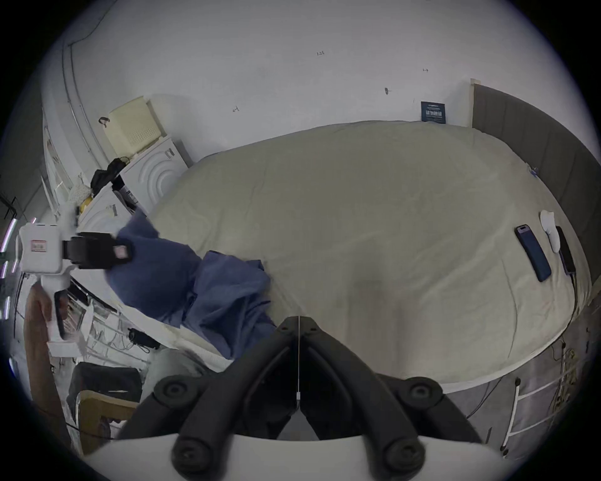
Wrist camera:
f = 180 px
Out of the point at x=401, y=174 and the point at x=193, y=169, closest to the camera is the point at x=401, y=174.
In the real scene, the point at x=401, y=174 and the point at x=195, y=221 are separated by 0.65 m, point to point.
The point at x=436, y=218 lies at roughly 0.30 m from the camera.
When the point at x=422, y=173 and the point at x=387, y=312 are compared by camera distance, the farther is the point at x=422, y=173.
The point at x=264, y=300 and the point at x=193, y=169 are 1.21 m apart.
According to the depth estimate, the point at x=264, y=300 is 0.29 m from the camera.
